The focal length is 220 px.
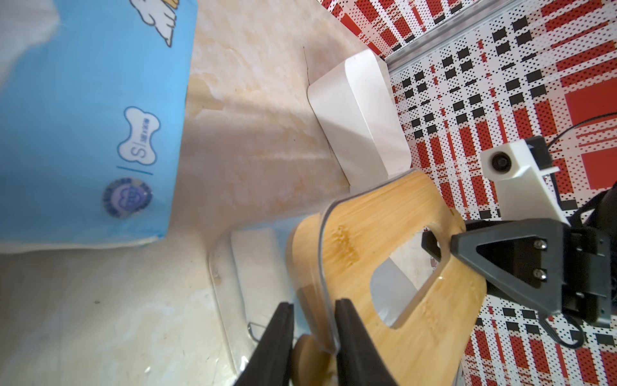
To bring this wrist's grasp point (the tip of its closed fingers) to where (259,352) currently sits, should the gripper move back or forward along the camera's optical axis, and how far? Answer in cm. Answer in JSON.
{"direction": "back", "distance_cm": 2.9}

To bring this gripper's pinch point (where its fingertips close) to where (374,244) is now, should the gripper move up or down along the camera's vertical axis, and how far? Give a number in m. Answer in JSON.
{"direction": "up", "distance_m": 0.021}

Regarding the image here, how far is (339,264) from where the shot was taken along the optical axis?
0.104m

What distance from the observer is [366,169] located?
0.951 ft

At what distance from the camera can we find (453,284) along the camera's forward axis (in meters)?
0.172

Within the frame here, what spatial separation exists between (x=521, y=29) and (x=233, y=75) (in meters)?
0.631

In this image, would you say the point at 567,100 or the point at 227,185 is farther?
the point at 567,100

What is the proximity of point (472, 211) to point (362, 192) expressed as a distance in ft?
1.805

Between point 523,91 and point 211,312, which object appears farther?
point 523,91

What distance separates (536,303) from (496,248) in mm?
43

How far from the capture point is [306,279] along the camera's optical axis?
3.60 inches

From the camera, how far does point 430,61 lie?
22.78 inches

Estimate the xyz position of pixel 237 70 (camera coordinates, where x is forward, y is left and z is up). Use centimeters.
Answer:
(20.6, 7.1, 10.7)

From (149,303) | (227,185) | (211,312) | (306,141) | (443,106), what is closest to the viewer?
(149,303)

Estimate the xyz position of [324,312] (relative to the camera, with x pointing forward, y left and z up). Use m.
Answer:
(0.085, -0.005, -0.045)

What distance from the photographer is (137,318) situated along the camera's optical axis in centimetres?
12.1

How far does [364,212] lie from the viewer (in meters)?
0.133

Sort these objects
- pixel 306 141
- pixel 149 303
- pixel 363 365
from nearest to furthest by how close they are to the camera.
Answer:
pixel 363 365
pixel 149 303
pixel 306 141

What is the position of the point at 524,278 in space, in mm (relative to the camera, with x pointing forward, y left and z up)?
(175, -172, -67)

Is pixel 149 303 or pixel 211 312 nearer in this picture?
pixel 149 303

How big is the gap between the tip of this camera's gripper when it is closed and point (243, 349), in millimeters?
99

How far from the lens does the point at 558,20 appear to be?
1.420 ft

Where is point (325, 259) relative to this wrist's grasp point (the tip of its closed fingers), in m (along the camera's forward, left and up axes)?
(0.003, -0.006, 0.021)

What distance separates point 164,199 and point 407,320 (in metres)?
0.146

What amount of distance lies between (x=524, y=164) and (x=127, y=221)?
0.294 m

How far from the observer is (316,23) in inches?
13.27

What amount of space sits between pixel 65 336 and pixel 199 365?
0.071m
